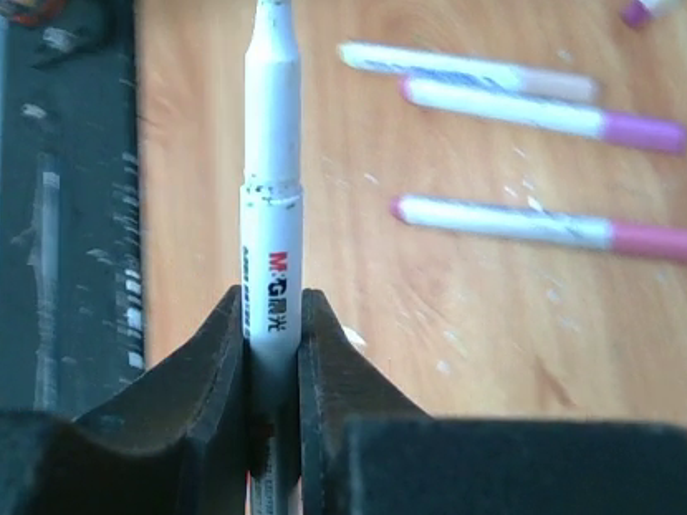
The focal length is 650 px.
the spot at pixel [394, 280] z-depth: 0.300 m
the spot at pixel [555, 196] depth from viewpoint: 0.278 m
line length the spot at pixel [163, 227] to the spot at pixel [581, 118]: 0.224 m
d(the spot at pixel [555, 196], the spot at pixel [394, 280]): 0.079 m
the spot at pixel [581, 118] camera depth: 0.270 m
